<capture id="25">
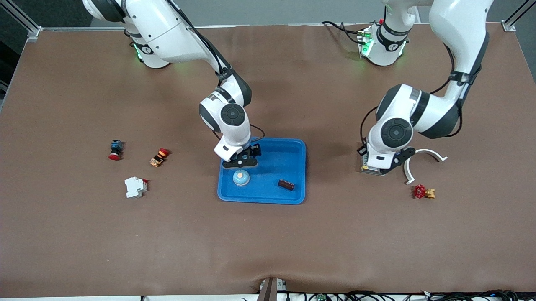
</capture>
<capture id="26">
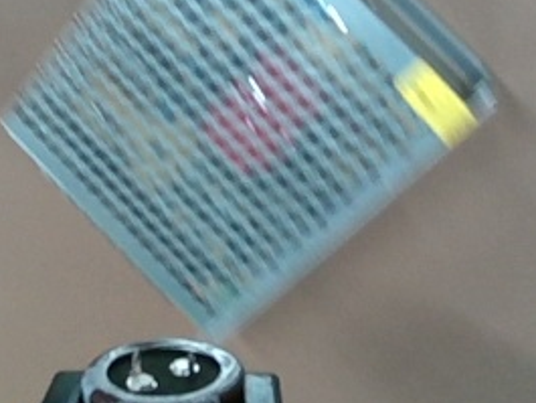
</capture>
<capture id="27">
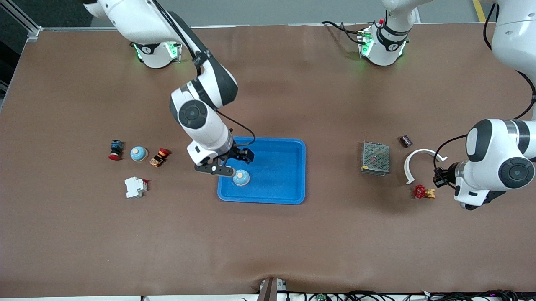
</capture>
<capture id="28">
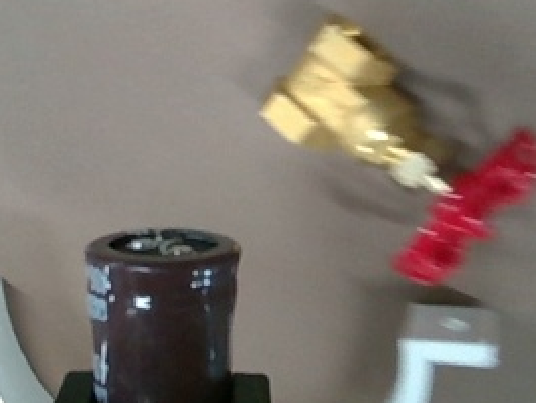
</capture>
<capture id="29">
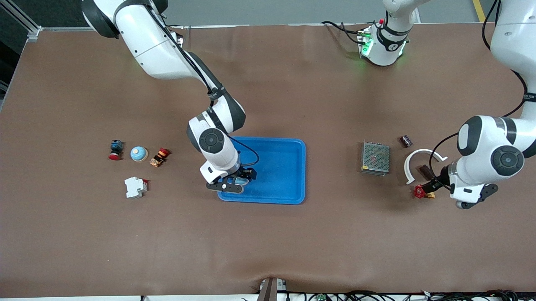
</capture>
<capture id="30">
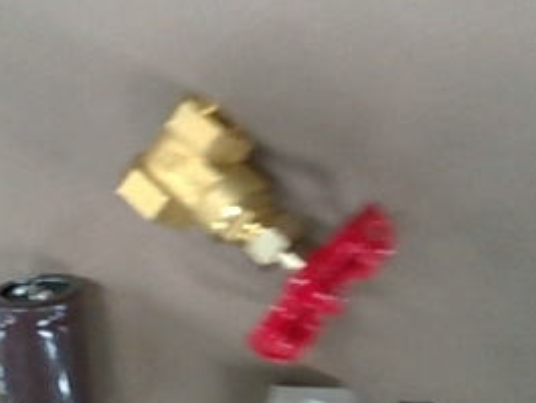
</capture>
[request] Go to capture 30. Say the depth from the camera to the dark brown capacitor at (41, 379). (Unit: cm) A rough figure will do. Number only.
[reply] 23
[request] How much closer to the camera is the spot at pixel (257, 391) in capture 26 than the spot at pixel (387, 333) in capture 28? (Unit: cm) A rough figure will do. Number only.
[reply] 12
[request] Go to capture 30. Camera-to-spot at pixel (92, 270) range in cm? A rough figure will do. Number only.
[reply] 25
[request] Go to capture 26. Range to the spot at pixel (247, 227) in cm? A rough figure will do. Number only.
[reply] 24
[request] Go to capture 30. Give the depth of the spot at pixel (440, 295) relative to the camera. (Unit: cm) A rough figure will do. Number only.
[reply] 25
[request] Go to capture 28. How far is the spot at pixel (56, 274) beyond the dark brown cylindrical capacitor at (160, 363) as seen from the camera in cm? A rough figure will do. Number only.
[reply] 15
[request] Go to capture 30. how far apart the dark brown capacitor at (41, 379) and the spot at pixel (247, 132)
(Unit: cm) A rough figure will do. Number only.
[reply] 10
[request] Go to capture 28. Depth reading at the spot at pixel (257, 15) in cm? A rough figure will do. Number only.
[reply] 24
